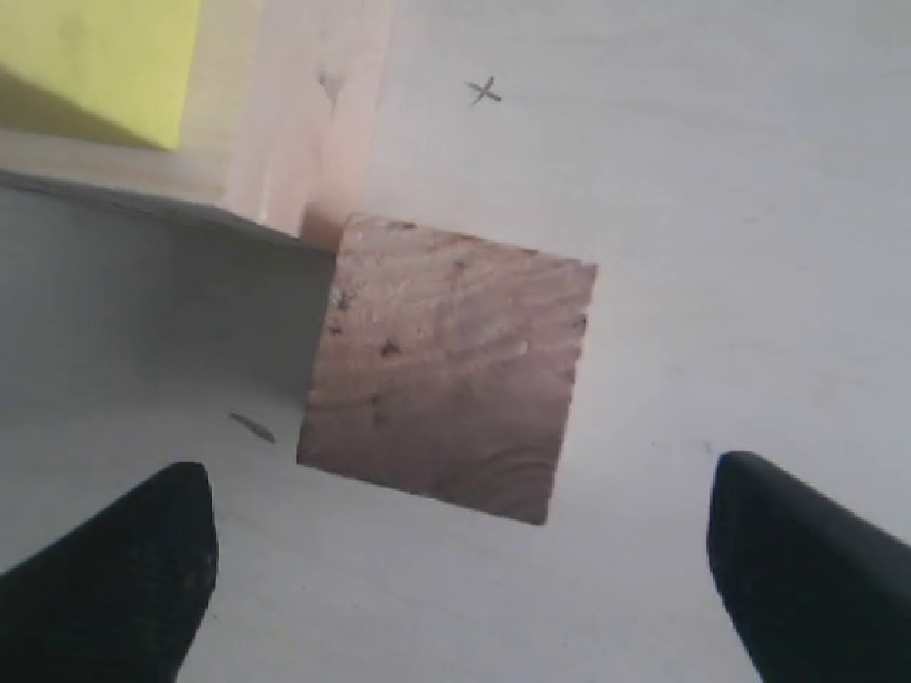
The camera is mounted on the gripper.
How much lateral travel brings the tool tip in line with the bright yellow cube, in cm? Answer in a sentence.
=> It's 4.7 centimetres to the left.
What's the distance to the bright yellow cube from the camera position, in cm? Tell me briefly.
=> About 8.8 centimetres from the camera.
